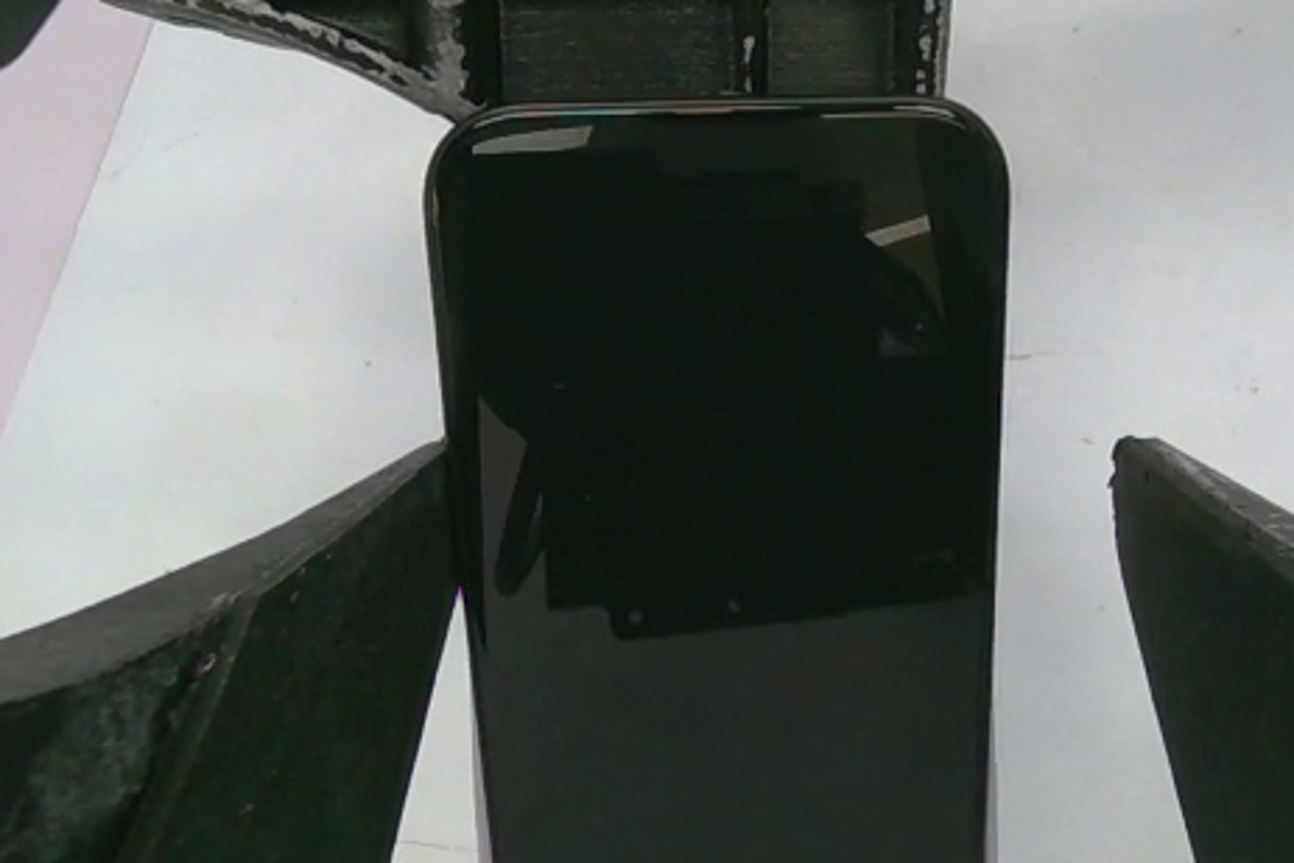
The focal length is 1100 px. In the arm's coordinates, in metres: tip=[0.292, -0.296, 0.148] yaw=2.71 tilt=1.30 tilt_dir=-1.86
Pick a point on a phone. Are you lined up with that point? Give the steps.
Phone: pixel (716, 599)
Where the gripper would land if lowered vertically: (790, 453)
Error right in the image ≈ -0.005 m
Error up in the image ≈ -0.020 m
Image right, in the arm's axes = (cos(yaw), sin(yaw)) = (cos(2.71), sin(2.71)) = (-0.908, 0.418)
Image up, in the arm's axes = (-sin(yaw), cos(yaw)) = (-0.418, -0.908)
Move = error right * image right + error up * image up = -0.005 * (-0.908, 0.418) + (-0.020) * (-0.418, -0.908) = (0.013, 0.016) m
Goal = tip + move = (0.292, -0.296) + (0.013, 0.016) = (0.305, -0.280) m
Distance to move = sqrt(0.013^2 + 0.016^2) = 0.021 m
Lined up (within 0.02 m)? 0.021 >= 0.02, so no
